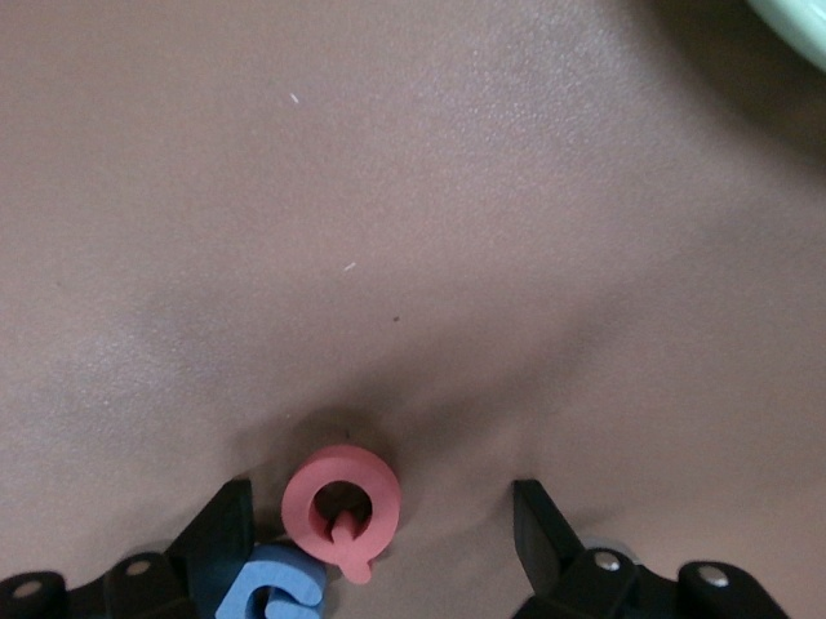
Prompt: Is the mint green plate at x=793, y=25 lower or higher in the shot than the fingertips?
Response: In the shot, the mint green plate at x=793, y=25 appears higher than the fingertips.

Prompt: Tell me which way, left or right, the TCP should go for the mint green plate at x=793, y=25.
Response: That's right.

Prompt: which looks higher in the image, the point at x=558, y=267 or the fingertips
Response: The point at x=558, y=267 is higher in the image.

